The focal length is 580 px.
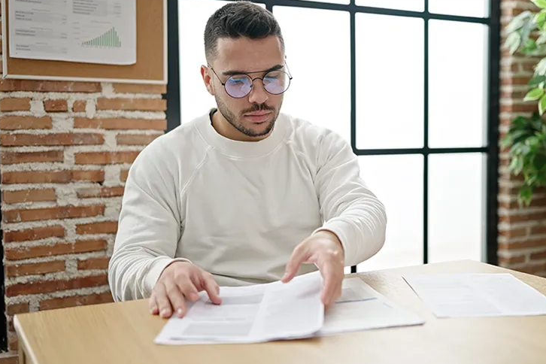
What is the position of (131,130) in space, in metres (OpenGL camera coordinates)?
(-0.56, 0.20, -2.28)

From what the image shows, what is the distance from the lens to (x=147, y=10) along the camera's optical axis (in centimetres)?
227

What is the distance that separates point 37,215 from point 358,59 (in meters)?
1.68

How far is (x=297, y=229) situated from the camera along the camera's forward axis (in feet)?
5.51

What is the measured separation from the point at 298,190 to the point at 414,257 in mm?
1703

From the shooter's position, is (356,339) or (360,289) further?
(360,289)

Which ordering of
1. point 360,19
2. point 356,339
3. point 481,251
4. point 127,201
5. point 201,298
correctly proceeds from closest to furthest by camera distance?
point 356,339 < point 201,298 < point 127,201 < point 360,19 < point 481,251

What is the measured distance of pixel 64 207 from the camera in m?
2.17

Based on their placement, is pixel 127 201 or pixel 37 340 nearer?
pixel 37 340

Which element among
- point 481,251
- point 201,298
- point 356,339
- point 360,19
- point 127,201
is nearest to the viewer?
point 356,339

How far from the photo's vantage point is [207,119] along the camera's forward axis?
69.7 inches

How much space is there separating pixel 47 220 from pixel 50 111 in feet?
1.32

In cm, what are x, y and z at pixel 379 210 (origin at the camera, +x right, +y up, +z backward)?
(29, -8, -157)

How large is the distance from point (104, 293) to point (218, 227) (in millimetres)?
872

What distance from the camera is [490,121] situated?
10.8 feet

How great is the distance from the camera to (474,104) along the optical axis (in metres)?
3.30

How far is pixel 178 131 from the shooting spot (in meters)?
1.74

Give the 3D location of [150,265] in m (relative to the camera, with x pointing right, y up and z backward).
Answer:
(-0.27, -0.18, -1.28)

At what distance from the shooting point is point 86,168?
2.21 metres

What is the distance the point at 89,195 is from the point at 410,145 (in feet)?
5.62

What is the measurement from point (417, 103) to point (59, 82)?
6.04 feet

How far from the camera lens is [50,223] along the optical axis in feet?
7.08

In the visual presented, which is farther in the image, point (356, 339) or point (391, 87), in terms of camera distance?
point (391, 87)
